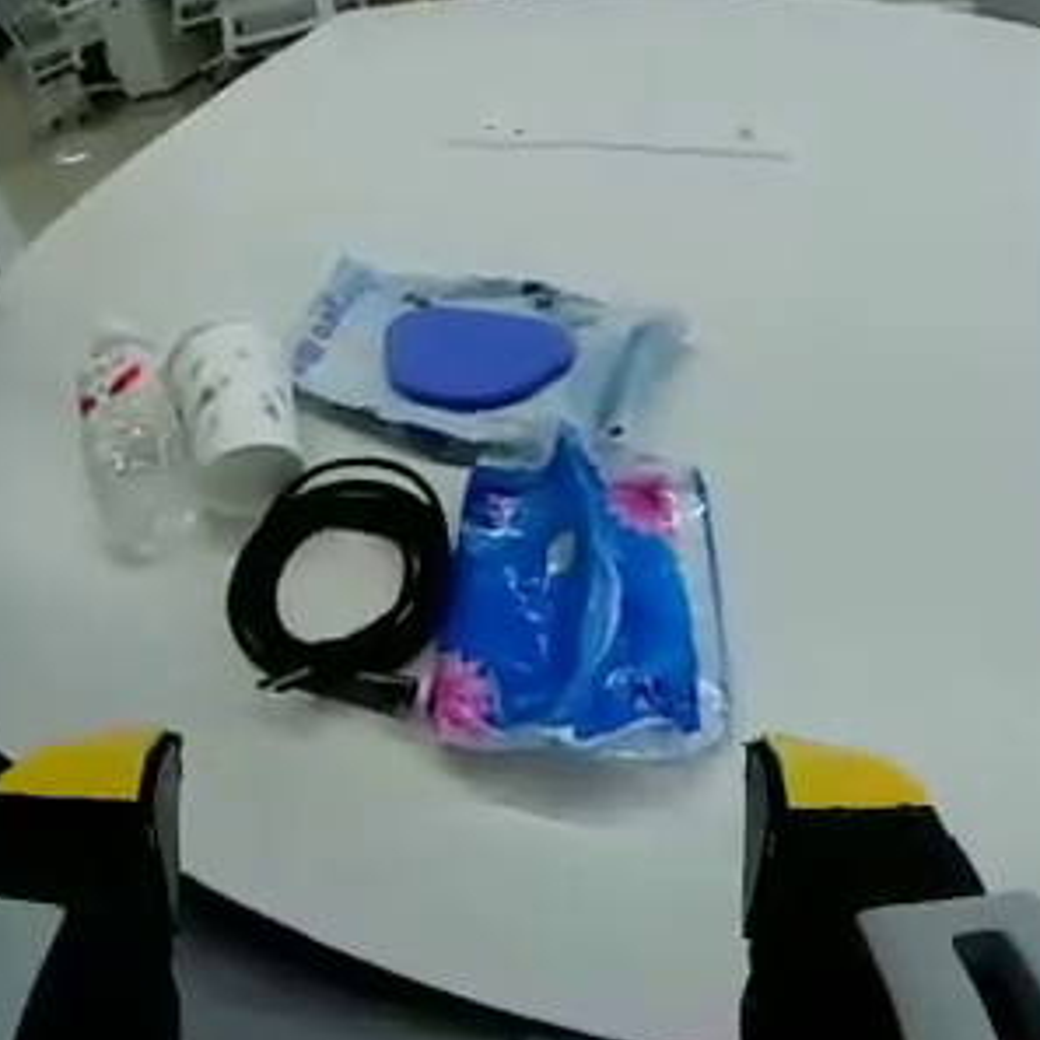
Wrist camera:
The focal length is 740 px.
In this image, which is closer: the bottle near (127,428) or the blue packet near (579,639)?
the blue packet
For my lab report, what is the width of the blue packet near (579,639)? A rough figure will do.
roughly 11 cm
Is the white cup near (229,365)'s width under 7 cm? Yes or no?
yes
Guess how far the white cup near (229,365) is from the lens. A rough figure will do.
roughly 35 cm
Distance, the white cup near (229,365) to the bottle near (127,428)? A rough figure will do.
roughly 7 cm
